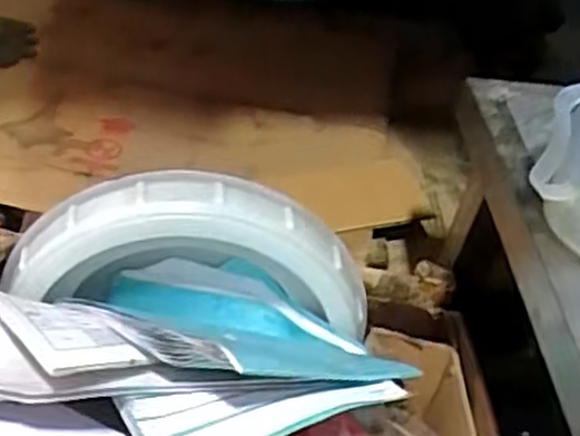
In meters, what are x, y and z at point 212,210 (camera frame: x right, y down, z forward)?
(-0.066, -0.007, 0.660)

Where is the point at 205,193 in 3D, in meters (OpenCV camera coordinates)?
(-0.072, -0.021, 0.668)

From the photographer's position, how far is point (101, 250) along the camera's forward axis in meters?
0.668

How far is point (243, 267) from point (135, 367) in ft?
0.609

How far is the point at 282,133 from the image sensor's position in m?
1.013

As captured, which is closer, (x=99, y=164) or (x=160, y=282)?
(x=160, y=282)

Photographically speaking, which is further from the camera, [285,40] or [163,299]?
[285,40]

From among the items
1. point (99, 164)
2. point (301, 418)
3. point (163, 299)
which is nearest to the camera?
point (301, 418)

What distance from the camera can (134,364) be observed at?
2.005 ft

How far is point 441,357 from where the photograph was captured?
2.387 feet

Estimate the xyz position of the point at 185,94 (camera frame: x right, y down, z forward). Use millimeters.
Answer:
(-134, -158, 1004)

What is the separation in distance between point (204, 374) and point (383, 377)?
0.472 ft

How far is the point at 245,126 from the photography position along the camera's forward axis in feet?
3.270

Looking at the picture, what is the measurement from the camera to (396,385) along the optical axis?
2.086 feet

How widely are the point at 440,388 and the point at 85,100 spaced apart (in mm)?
561

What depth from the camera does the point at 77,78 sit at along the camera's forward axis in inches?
41.08

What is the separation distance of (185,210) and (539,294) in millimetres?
275

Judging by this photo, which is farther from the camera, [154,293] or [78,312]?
[154,293]

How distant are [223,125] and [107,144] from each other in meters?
0.147

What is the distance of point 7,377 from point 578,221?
0.428 metres

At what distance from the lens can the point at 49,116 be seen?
96.9cm

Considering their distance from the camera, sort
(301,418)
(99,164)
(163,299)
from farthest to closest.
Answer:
(99,164)
(163,299)
(301,418)

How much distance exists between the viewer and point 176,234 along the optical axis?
0.666 meters
